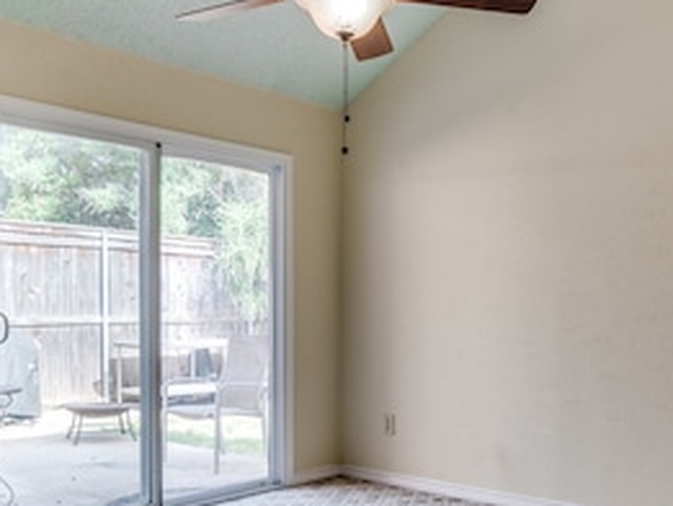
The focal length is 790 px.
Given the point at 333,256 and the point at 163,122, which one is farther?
the point at 333,256

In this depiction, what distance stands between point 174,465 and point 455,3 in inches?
114

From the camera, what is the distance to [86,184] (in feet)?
13.0

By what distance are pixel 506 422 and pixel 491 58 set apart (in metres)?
1.97

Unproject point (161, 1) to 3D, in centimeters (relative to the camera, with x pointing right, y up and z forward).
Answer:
(-79, 114, 382)

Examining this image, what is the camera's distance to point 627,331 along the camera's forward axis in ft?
12.2

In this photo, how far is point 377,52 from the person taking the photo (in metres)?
2.99

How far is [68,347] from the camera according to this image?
3879 mm

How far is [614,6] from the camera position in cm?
388

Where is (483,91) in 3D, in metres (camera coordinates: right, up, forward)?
(0.82, 0.87, 4.37)

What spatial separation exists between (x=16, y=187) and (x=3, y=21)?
0.71 metres

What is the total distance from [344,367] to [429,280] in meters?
0.87

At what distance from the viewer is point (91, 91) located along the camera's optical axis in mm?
3940

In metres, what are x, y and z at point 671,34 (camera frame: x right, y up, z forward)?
(1.58, 1.02, 3.68)

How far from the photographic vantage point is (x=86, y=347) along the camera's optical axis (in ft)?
13.0

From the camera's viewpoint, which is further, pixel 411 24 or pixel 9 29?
pixel 411 24

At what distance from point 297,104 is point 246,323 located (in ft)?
4.43

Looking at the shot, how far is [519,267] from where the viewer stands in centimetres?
415

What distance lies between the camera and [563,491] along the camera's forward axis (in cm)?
390

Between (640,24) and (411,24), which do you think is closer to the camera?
(640,24)

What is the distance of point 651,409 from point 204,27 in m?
2.86
